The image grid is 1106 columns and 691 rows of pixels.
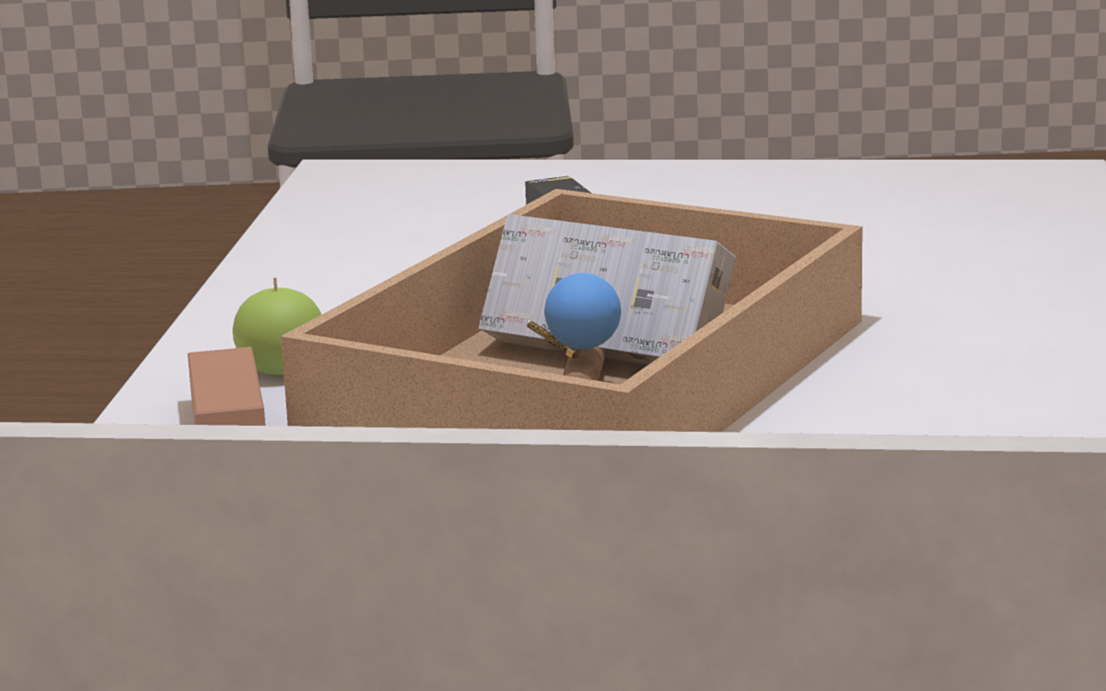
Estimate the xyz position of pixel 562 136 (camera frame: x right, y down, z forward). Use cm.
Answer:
(1.4, -29.8, 357.0)

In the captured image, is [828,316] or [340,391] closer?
[340,391]

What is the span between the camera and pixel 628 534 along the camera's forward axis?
4.211ft

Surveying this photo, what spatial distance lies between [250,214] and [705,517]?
12.043 ft

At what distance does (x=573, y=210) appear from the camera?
1.962 m

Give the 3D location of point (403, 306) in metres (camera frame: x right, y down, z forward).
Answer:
(-0.107, -0.028, 1.776)

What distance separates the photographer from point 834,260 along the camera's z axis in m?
1.815

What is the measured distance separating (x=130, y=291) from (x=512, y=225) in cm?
270.5

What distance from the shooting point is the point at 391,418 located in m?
1.641

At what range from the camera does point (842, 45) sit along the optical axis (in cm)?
501.8

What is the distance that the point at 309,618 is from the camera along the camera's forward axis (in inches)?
52.04

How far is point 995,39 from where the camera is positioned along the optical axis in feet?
16.479

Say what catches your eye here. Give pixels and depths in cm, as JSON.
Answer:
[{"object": "ball", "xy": [582, 311], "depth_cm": 170.4}, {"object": "block", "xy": [225, 388], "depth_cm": 168.6}]

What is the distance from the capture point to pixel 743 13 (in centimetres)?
499.0

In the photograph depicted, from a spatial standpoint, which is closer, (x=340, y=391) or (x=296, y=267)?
(x=340, y=391)

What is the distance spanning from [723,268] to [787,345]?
0.072 metres

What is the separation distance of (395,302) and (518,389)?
21.2 centimetres

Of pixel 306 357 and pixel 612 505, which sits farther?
pixel 306 357
